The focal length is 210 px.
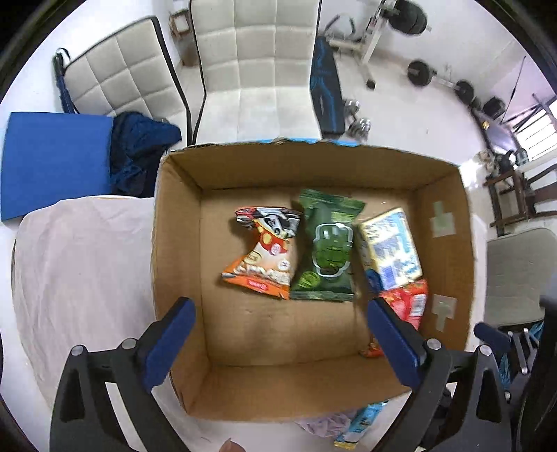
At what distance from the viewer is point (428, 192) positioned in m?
0.259

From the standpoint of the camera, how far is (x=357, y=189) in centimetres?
29.0

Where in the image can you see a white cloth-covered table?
[80,264]

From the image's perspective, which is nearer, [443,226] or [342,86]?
[443,226]

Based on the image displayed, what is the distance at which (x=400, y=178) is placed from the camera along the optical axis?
25.3 centimetres

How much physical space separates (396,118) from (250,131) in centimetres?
119.0

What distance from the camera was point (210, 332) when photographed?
0.843ft

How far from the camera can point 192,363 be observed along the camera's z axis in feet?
0.636

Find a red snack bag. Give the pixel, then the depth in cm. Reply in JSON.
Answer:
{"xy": [405, 302], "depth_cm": 23.2}

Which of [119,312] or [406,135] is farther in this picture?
[406,135]

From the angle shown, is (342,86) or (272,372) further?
(342,86)

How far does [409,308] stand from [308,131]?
0.634 meters

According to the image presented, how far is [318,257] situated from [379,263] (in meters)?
0.077

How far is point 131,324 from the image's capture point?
0.854ft

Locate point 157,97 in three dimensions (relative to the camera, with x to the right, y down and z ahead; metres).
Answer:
(-0.426, -0.472, 0.549)

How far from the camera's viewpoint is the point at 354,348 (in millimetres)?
266

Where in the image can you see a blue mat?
(52, 160)

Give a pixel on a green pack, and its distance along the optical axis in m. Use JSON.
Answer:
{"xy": [327, 247], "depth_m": 0.253}

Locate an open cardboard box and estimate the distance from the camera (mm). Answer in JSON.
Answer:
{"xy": [177, 243], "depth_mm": 204}

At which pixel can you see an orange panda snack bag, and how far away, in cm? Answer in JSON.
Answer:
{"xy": [266, 250], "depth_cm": 25.9}

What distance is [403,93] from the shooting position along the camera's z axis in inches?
50.82

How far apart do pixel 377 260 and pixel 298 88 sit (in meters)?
0.754

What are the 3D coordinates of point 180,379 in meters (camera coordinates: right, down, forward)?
(-0.097, 0.143, 0.157)
